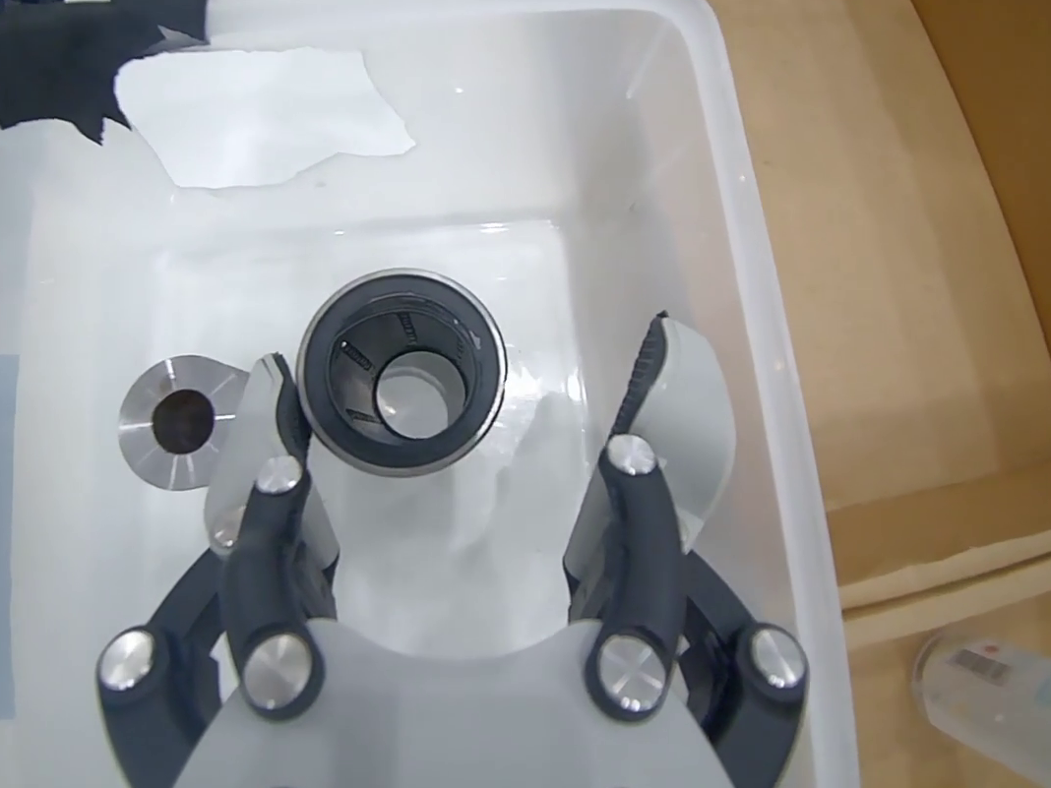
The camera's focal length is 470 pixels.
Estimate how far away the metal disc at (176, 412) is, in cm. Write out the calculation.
True size ≈ 3.7 cm
Edges: (151, 484), (197, 356)
Size in the image = sqrt((197 - 151)^2 + (484 - 356)^2) = 136 px
Depth = focal length * true size / size in the image = 470 * 3.7 / 136 = 12.8 cm
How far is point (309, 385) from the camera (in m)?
0.11
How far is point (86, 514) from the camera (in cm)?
17.2
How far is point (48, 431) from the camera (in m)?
0.18
